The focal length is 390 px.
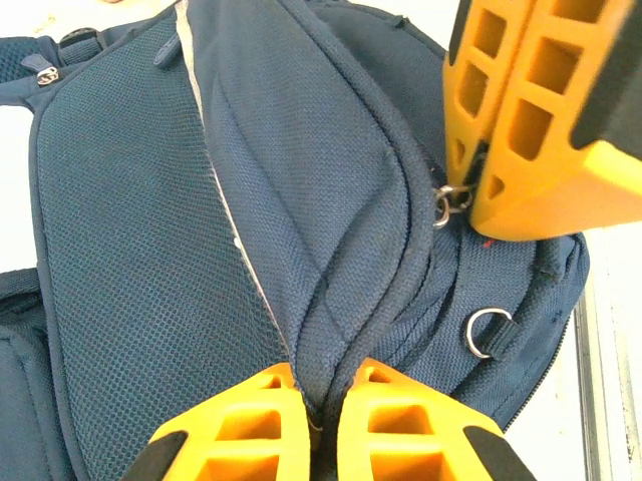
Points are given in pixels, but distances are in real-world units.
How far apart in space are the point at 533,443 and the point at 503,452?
0.215 meters

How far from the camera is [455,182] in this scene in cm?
10.6

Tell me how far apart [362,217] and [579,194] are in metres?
0.041

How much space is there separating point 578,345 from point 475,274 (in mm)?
207

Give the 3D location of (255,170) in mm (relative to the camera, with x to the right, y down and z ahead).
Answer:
(-16, -18, 103)

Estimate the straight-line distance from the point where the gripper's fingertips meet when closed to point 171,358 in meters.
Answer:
0.060

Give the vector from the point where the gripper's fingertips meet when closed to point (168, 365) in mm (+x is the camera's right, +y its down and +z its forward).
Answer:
(-50, 6, 33)

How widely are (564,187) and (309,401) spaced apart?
0.200 feet

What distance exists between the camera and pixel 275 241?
9.3 cm

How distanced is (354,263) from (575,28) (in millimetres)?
58

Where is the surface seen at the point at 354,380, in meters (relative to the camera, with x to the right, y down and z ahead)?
(0.008, 0.029, 0.081)

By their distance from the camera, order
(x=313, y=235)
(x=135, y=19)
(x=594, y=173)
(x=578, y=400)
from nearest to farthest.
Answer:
(x=594, y=173)
(x=313, y=235)
(x=578, y=400)
(x=135, y=19)

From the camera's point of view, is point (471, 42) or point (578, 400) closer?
point (471, 42)

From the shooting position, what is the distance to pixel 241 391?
76mm

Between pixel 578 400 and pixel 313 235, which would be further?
pixel 578 400

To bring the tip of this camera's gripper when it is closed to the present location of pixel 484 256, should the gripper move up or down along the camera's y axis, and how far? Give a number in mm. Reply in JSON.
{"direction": "up", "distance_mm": 30}

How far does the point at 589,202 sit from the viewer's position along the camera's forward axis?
0.073 metres

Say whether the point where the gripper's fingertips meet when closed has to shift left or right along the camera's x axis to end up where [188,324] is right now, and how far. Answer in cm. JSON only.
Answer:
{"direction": "left", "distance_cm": 4.5}

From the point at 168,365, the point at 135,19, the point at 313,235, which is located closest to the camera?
the point at 313,235

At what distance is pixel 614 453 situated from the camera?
224 millimetres

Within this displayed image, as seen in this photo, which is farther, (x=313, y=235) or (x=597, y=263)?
(x=597, y=263)

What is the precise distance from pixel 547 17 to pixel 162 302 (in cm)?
13.2

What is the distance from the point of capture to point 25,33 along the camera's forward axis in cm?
33.9

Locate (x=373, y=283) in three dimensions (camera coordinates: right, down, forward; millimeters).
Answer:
(11, 9, 80)

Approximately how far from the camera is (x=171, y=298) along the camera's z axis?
136 mm

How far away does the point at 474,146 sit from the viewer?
0.312ft

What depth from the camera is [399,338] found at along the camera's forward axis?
101 mm
